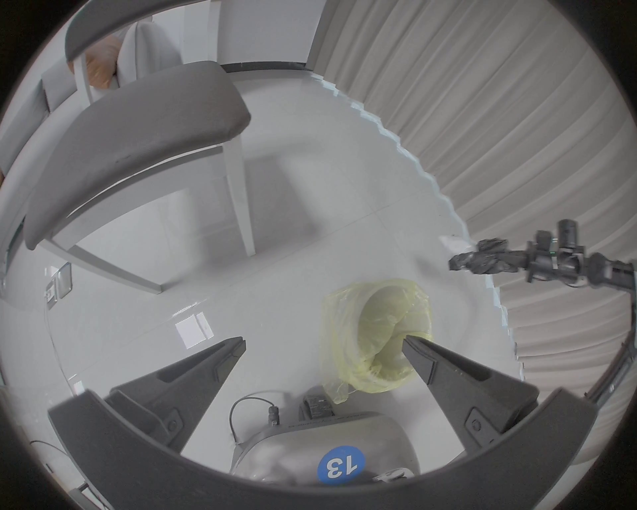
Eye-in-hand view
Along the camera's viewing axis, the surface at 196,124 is 12.6 centimeters out.
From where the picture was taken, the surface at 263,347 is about 45.8 centimeters away.
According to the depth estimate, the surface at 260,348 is 45.5 centimeters from the camera.
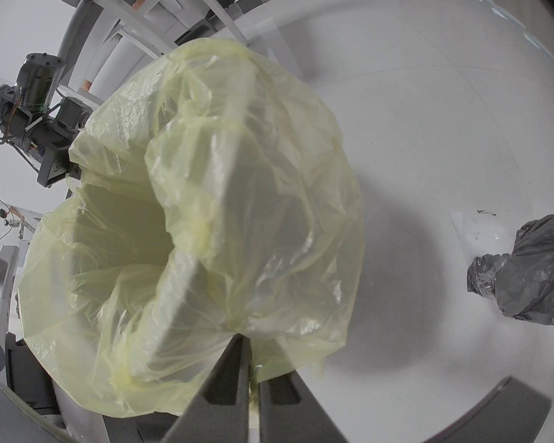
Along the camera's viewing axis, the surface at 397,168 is 24.3 centimeters out.
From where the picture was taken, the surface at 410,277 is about 20.2 centimeters away.
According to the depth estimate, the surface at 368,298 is 21.6 centimeters from the camera.
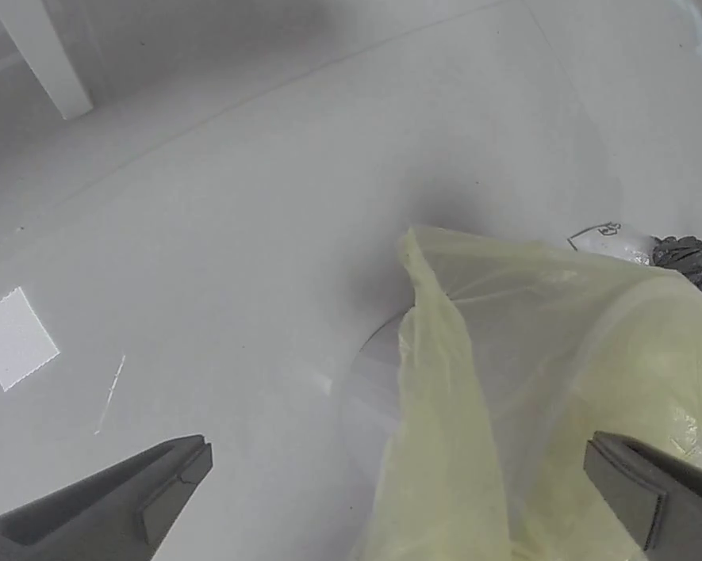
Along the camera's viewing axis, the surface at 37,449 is 27.4 centimeters out.
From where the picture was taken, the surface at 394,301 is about 38.7 centimeters away.
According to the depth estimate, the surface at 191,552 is 31.5 centimeters from the camera.
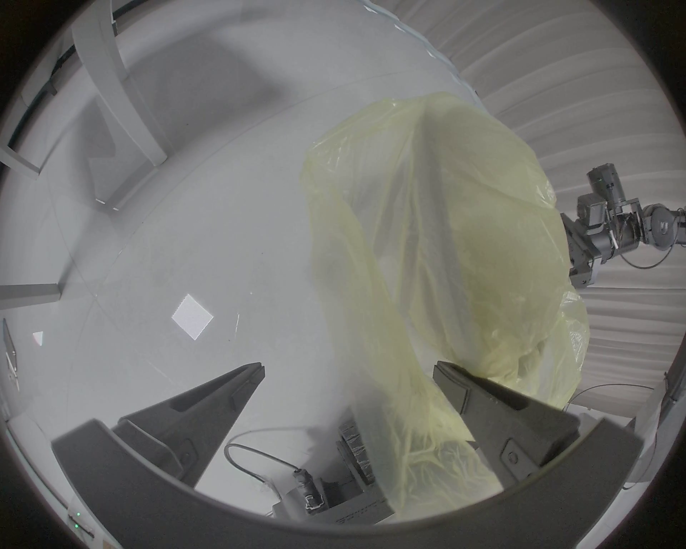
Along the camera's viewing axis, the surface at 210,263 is 23.1 centimeters out.
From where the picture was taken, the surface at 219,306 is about 23.6 centimeters away.
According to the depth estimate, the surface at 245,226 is 25.0 centimeters from the camera.
